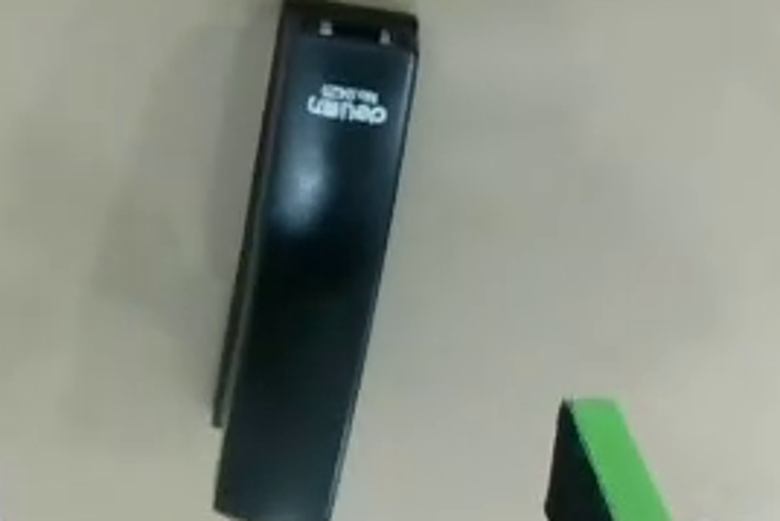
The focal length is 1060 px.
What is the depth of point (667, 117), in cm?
25.4
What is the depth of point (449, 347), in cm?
27.6
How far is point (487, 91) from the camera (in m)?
0.25
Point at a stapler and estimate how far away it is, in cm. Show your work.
Position in the image: (318, 301)
Edge pixels: (241, 254), (378, 277)
Size in pixels = √((378 − 241)² + (277 − 254)²) = 139 px
True size ≈ 3.0 cm
Distance from the camera = focal length × true size / size in pixels = 1060 × 3.0 / 139 = 22.9 cm
